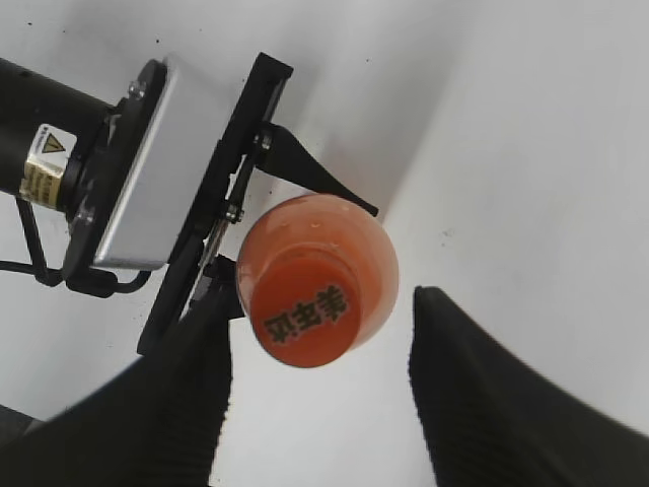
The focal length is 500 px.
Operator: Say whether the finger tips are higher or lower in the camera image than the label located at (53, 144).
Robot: lower
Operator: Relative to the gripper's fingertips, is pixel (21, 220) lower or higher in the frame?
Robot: higher
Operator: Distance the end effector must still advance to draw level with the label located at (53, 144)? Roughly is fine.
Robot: 0.11 m
